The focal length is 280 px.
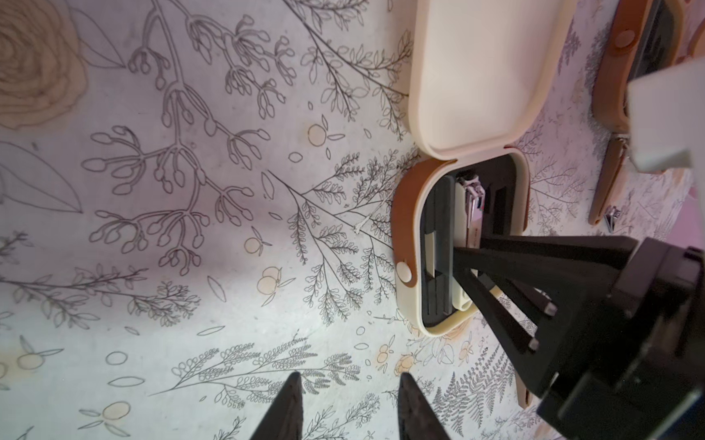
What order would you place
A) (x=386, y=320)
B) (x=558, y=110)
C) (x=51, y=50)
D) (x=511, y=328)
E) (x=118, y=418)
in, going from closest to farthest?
(x=51, y=50)
(x=118, y=418)
(x=511, y=328)
(x=386, y=320)
(x=558, y=110)

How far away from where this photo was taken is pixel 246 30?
0.101 meters

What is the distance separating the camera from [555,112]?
21.8 centimetres

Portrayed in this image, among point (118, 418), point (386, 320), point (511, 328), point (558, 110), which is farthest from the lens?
point (558, 110)

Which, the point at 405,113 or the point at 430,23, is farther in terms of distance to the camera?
the point at 405,113

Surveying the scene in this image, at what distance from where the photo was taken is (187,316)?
0.113 metres

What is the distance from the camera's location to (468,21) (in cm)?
13.5

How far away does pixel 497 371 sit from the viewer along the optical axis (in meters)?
0.276

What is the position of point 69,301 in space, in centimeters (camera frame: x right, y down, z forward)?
(-9.6, 2.6, 9.3)

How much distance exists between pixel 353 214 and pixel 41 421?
0.457 feet

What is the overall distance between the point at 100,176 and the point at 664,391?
192mm

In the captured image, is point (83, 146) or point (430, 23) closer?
point (83, 146)

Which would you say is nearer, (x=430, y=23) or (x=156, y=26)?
(x=156, y=26)

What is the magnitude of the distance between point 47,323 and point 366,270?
128 mm

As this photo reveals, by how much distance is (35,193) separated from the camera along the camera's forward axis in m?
0.084

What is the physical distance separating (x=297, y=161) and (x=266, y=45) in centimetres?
4.2

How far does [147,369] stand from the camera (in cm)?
11.0

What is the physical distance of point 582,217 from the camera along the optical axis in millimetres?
294

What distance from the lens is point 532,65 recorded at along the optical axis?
16.5cm

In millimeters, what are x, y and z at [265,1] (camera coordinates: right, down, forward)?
(-32, -75, 102)

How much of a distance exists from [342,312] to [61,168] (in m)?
0.126

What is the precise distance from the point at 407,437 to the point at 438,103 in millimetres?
128

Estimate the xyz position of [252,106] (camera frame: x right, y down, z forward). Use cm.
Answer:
(-3.9, -4.1, 10.8)
